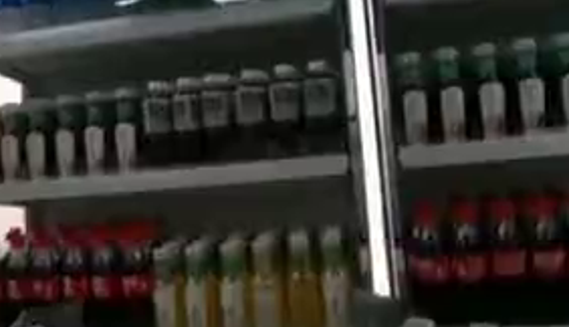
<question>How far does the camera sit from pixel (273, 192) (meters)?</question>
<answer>In this image, the depth of pixel (273, 192) is roughly 1.74 m.</answer>
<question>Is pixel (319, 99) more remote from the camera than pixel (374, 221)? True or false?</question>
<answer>True</answer>
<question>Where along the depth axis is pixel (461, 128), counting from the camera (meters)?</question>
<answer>The camera is separated from pixel (461, 128) by 1.40 m.</answer>
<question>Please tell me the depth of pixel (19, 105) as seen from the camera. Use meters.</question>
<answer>From the look of it, pixel (19, 105) is 1.54 m from the camera.</answer>
